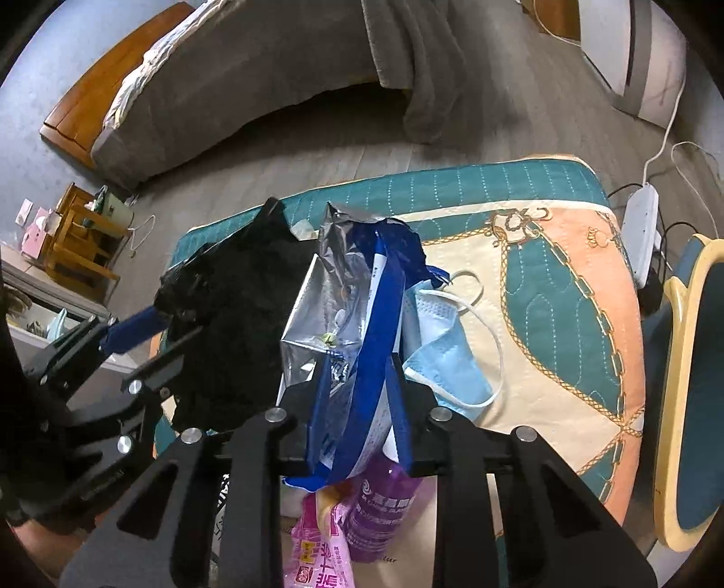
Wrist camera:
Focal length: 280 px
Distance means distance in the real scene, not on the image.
Q: Work out how far the point at (431, 319) is from the point at (256, 291). Roughly is fine. Answer in a sentence.
A: The Euclidean distance from the point at (431, 319) to the point at (256, 291) measures 3 inches.
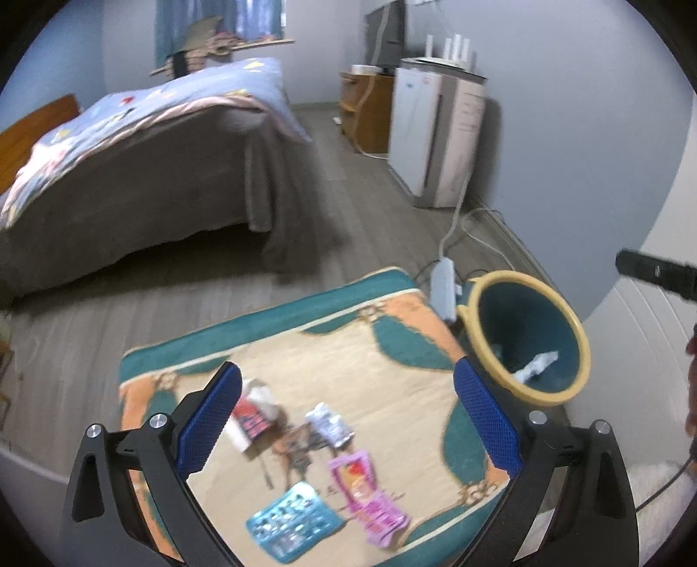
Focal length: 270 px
Q: Work out how far the point at (234, 462) is from the point at (199, 172). Roughly is fine. Answer in a sentence.
A: The Euclidean distance from the point at (234, 462) to the point at (199, 172) measures 25 inches.
